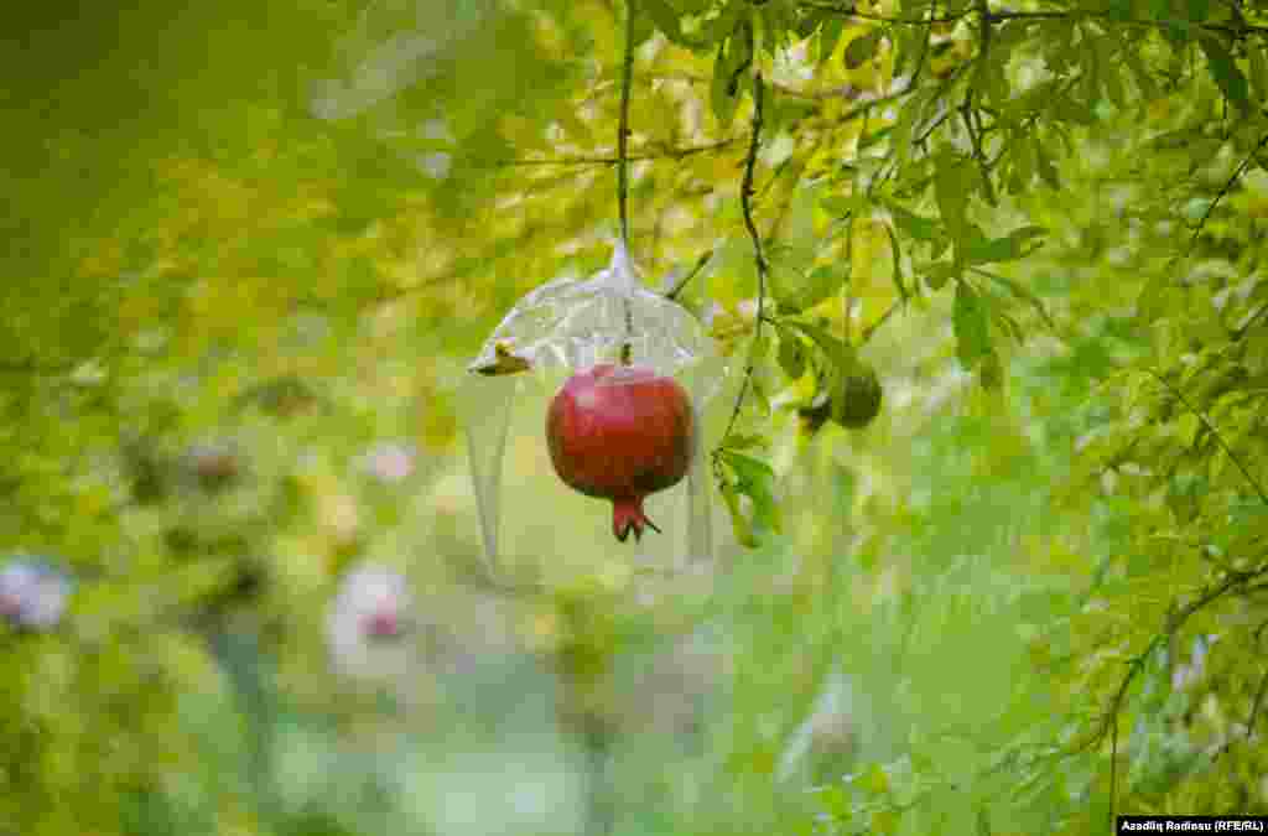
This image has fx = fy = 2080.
Along the camera's viewing axis, the transparent plastic bag at (529, 389) is 1.37 meters out.
In reality, the transparent plastic bag at (529, 389) is 0.16 meters wide.
A grasp on the green leaf at (955, 193) requires a jaw opening of about 0.02 meters.
The straight-line distance between the hanging stem at (753, 232) and the pomegranate at (622, 437) is 0.18 meters.
In reality, the pomegranate at (622, 437) is 0.08 meters wide.
The transparent plastic bag at (529, 389) lies at a distance from the green leaf at (955, 193) of about 0.31 meters.
